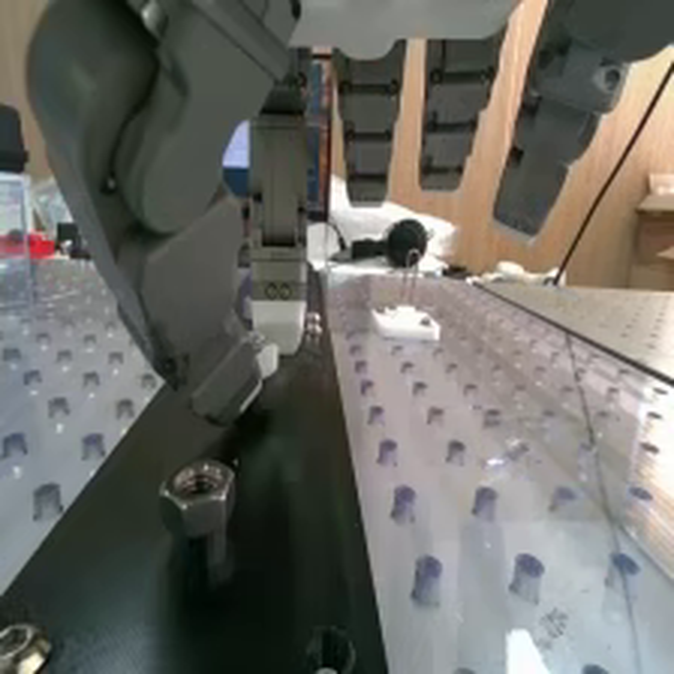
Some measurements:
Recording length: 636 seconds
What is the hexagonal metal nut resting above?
The nut is above the black strip that runs between the clear perforated panels.
What's the camera depth reading for pixel (624, 347)?
Approximately 281 mm.
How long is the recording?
636 seconds
Along the viewing direction, how far away is the hexagonal metal nut near (200, 497)?
About 76 mm from the camera.
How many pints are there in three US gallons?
24 pints
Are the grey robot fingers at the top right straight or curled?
Mostly straight
Work out whether pixel (618, 473) or pixel (130, 482) is the more distant one.
Probably pixel (618, 473).
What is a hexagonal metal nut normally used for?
Fastening onto a bolt
